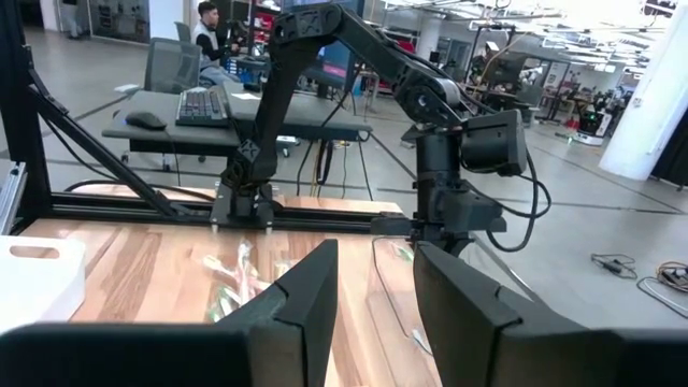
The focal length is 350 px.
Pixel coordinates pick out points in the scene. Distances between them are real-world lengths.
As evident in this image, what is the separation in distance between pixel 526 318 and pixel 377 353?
47.0cm

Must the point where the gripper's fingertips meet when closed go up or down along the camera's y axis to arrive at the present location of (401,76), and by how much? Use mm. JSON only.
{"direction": "up", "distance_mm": 174}

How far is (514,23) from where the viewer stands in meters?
5.096

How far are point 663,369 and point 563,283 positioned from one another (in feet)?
9.528

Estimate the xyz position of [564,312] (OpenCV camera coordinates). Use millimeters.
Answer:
(1360, 726, 2137)

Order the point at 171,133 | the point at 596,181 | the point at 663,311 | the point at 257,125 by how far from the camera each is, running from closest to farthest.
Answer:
the point at 257,125 < the point at 171,133 < the point at 663,311 < the point at 596,181

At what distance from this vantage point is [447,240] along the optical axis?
0.456 m

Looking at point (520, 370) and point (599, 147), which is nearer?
point (520, 370)

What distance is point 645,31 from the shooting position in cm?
480.3

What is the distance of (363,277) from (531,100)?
501.9 cm

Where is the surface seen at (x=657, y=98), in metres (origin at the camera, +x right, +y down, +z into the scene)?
(4.199, -1.294, 4.649)

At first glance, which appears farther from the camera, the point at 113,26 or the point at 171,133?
the point at 113,26

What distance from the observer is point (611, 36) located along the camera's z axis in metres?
4.944

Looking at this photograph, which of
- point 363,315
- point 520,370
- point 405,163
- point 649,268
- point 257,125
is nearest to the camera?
point 520,370

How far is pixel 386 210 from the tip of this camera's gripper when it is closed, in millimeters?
799

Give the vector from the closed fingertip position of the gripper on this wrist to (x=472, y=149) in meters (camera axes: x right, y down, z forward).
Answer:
(0.147, -0.074, 0.319)

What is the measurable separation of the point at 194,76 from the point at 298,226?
9.028 ft

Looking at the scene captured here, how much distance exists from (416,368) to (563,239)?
3197mm

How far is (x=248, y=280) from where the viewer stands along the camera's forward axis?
56.3cm

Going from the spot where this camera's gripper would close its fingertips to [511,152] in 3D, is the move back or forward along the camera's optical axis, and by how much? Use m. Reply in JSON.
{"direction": "forward", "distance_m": 0.295}

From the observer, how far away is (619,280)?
261.0 centimetres

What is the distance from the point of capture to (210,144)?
996mm

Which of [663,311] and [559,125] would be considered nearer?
[663,311]

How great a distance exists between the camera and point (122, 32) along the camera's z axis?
5.524m

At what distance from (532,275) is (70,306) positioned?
266.0 centimetres

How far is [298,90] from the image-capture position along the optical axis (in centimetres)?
157.2

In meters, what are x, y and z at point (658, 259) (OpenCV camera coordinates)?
(2.768, 0.573, 3.053)
